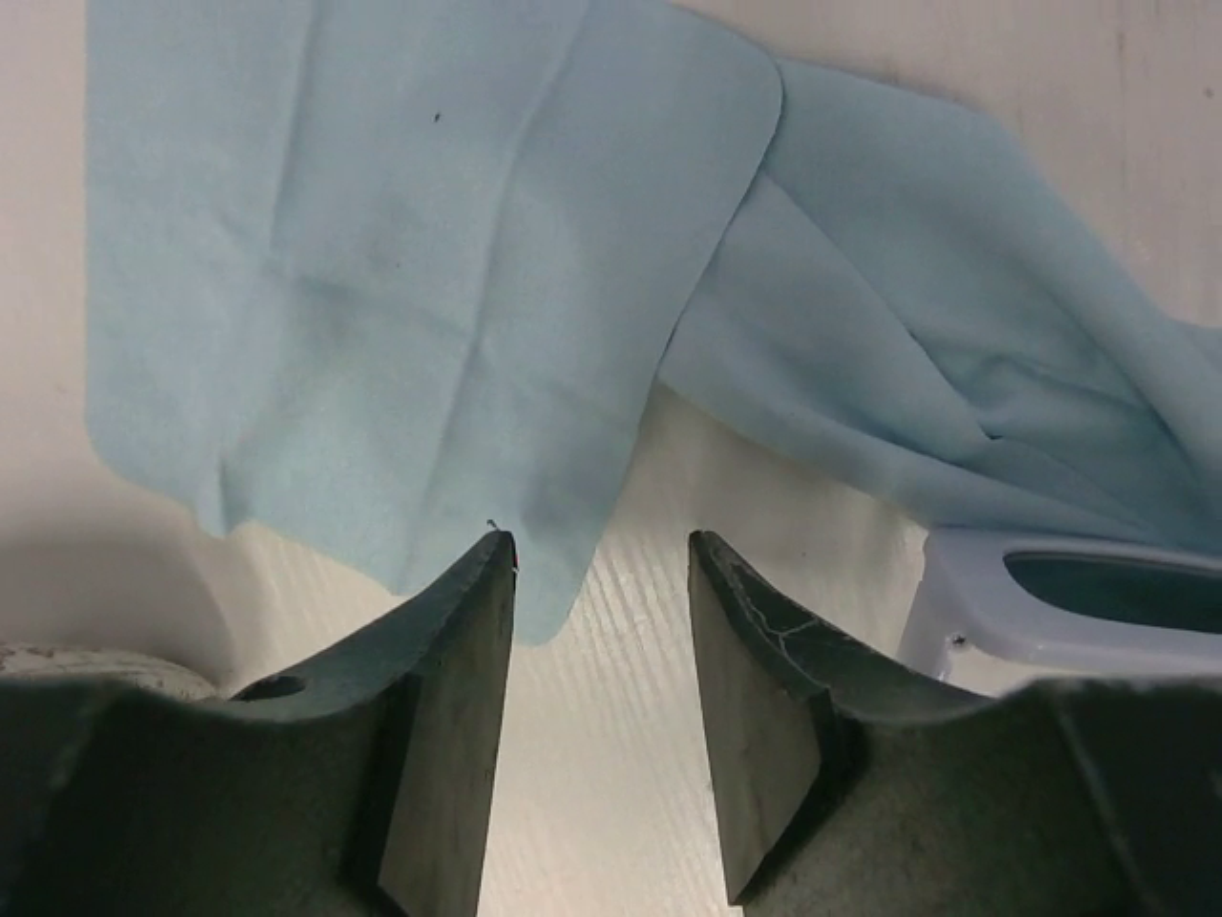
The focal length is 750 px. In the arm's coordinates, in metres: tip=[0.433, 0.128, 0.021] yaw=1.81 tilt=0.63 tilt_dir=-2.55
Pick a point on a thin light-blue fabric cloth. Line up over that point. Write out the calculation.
Thin light-blue fabric cloth: pixel (409, 239)
Spot straight below the gripper: (613, 527)
Gap right in the picture ≈ -0.041 m
Gap up in the picture ≈ 0.058 m
Picture right, in the arm's axes = (cos(yaw), sin(yaw)) = (cos(1.81), sin(1.81)) = (-0.237, 0.972)
Picture up, in the arm's axes = (-sin(yaw), cos(yaw)) = (-0.972, -0.237)
Move = gap right * picture right + gap up * picture up = -0.041 * (-0.237, 0.972) + 0.058 * (-0.972, -0.237) = (-0.047, -0.054) m
New position = tip + move = (0.433, 0.128) + (-0.047, -0.054) = (0.386, 0.074) m
Length of the move = sqrt((-0.047)^2 + (-0.054)^2) = 0.072 m
Lined up before moving (within 0.02 m)? 0.072 >= 0.02, so no
